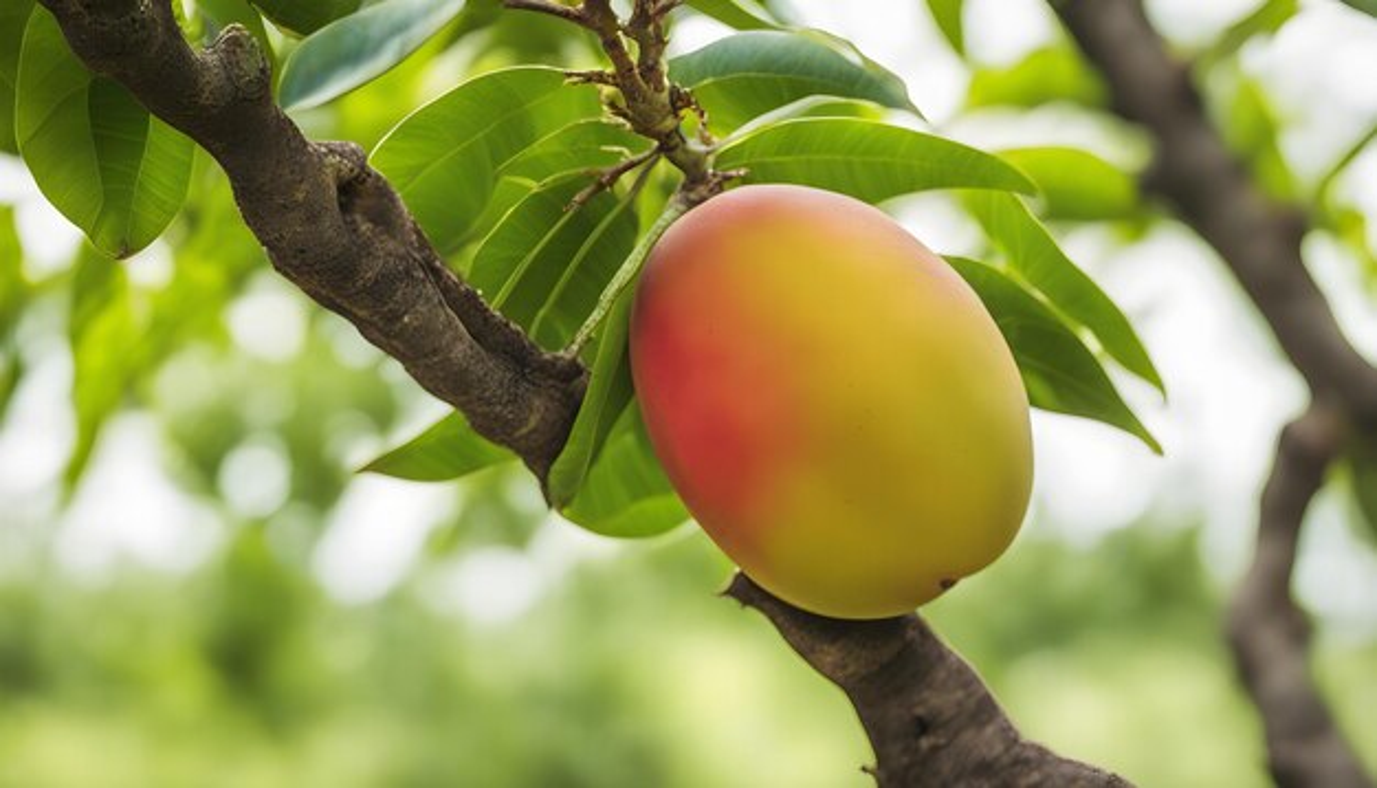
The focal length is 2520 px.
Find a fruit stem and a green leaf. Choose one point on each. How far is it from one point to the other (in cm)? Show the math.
Fruit stem: at (628, 271), depth ≈ 62.7 cm
Green leaf: at (865, 159), depth ≈ 66.8 cm
Difference in the image plane ≈ 7.0 cm
Depth difference = 66.8 - 62.7 = 4.1 cm
Distance = sqrt(difference in the image plane^2 + depth difference^2) = sqrt(7.0^2 + 4.1^2) = 8.1 cm
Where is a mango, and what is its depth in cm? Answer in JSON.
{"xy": [830, 401], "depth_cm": 60.0}
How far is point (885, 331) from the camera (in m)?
0.608
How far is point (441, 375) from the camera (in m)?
0.623
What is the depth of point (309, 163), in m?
0.576
